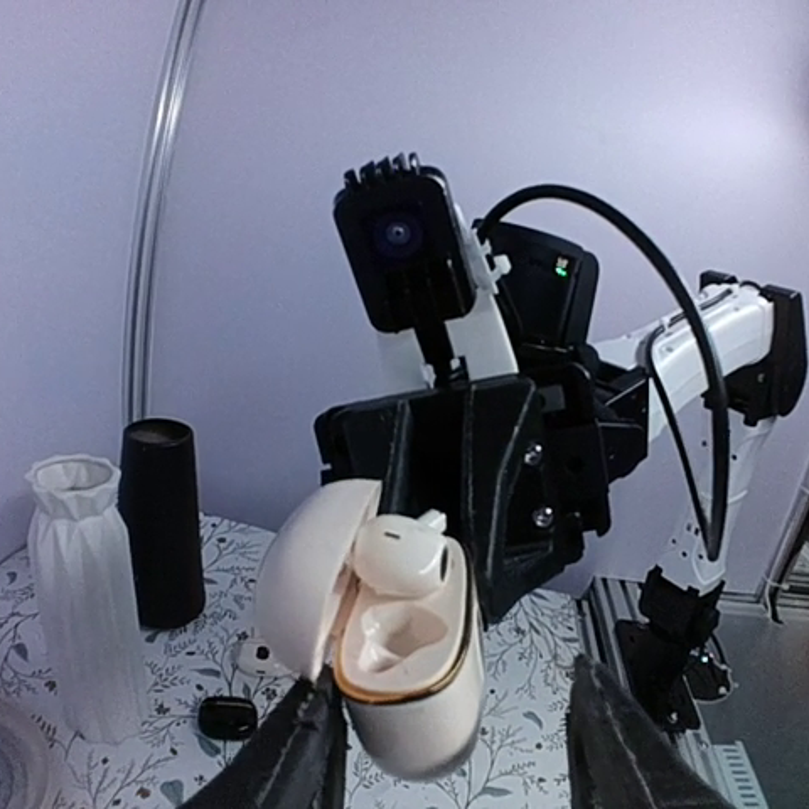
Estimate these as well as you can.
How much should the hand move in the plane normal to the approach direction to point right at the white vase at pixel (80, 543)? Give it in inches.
Left by 10.0in, then down by 5.5in
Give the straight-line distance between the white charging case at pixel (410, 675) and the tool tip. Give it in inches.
0.7in
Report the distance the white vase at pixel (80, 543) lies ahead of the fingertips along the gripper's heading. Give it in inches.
7.3in
